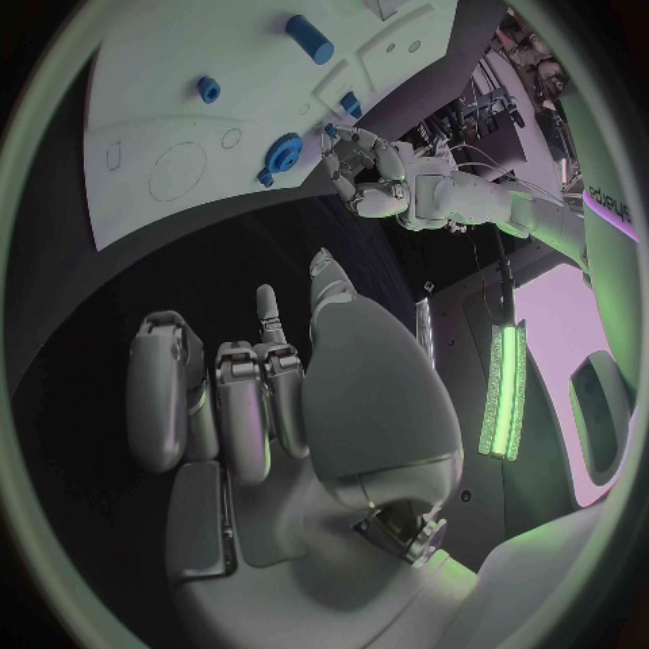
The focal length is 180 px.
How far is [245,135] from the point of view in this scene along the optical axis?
0.492 feet

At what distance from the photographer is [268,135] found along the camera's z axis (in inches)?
6.82

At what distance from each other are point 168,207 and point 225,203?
0.109m

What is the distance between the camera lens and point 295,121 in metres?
0.179

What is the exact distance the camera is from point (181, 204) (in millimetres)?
163

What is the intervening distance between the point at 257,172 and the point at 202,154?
0.365ft

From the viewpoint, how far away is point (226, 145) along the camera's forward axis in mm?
143

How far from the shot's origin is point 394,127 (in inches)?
15.28

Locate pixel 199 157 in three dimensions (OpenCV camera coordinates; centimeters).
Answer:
(-11.9, -13.3, 12.9)

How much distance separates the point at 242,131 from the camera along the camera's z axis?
14.2cm

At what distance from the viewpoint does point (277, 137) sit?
0.615 feet

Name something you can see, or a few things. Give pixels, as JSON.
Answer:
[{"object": "board", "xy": [164, 122]}]

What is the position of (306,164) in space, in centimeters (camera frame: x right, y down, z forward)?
(-2.5, -25.4, 31.0)
